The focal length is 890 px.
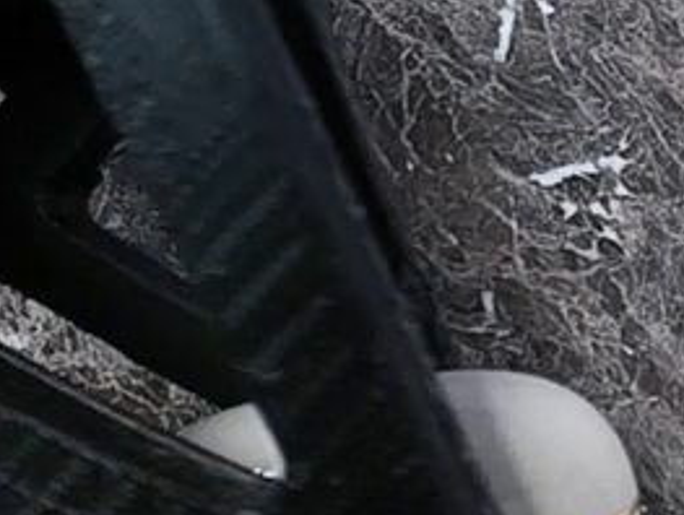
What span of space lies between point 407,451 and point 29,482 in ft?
0.091

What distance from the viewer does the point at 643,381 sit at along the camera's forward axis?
0.257m

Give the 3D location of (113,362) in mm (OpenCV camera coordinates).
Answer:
(-62, 29, 236)

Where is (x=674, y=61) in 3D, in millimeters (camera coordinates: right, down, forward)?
(134, -77, 336)

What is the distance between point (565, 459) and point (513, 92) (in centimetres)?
24.6

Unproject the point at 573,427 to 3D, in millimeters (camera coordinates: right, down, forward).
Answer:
(23, 17, 86)

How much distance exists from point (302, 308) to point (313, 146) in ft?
0.035

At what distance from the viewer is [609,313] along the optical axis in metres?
0.268

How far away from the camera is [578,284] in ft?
0.893

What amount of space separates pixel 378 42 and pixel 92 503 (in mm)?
271

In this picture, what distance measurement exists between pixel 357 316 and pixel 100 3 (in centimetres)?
2.6

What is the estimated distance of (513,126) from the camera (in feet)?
0.995

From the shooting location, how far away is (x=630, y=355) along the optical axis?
10.31 inches

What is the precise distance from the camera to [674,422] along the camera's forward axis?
0.251 m

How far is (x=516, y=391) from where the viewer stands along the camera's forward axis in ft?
0.292

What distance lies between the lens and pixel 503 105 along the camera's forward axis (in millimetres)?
308

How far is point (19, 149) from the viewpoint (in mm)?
108
